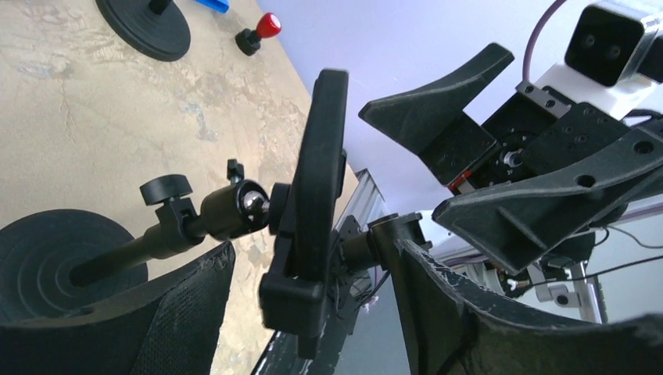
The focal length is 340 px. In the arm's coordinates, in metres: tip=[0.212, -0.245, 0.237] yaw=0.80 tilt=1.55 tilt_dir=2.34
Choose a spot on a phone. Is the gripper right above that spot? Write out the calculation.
Phone: pixel (319, 156)
Going straight down, the gripper lands at: (85, 340)
Gap right in the picture: about -0.047 m (as if seen from straight overhead; perspective puts the point's pixel right of the landing spot)
Gap up in the picture: about -0.006 m (as if seen from straight overhead; perspective puts the point's pixel above the landing spot)
Picture right, in the arm's axes = (cos(yaw), sin(yaw)) = (cos(0.80), sin(0.80)) = (0.697, 0.717)
Picture up, in the arm's axes = (-sin(yaw), cos(yaw)) = (-0.717, 0.697)
Move = gap right * picture right + gap up * picture up = -0.047 * (0.697, 0.717) + (-0.006) * (-0.717, 0.697) = (-0.028, -0.038) m
Target = tip + move = (0.212, -0.245) + (-0.028, -0.038) = (0.184, -0.283) m
Length of the move = sqrt((-0.028)^2 + (-0.038)^2) = 0.047 m
Lined up (within 0.02 m)? 0.047 >= 0.02, so no
